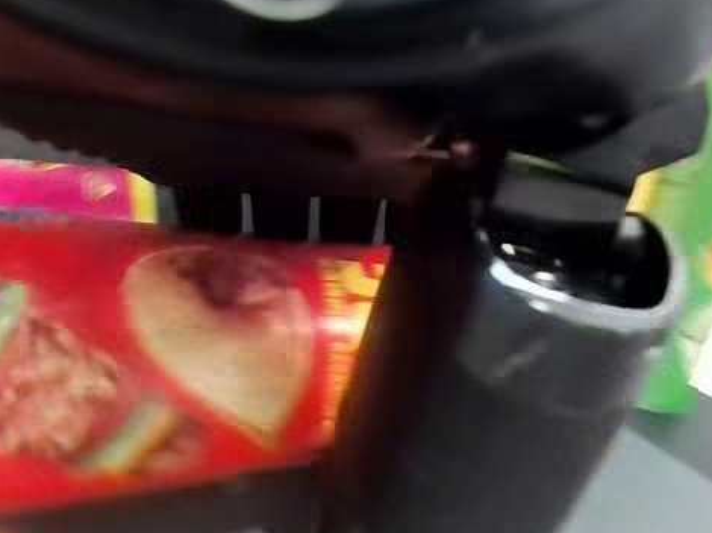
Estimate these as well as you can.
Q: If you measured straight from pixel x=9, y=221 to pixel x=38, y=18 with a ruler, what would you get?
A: About 0.063 meters
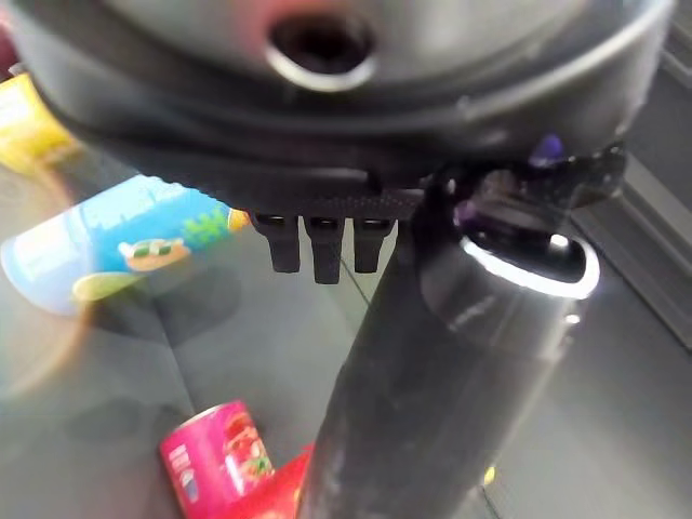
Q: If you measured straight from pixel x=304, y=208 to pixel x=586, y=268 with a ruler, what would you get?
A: About 0.053 meters
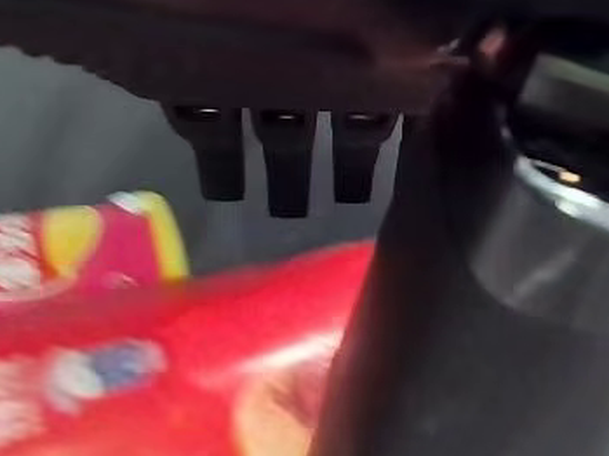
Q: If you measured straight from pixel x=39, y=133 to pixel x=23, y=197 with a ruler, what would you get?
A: About 0.027 meters
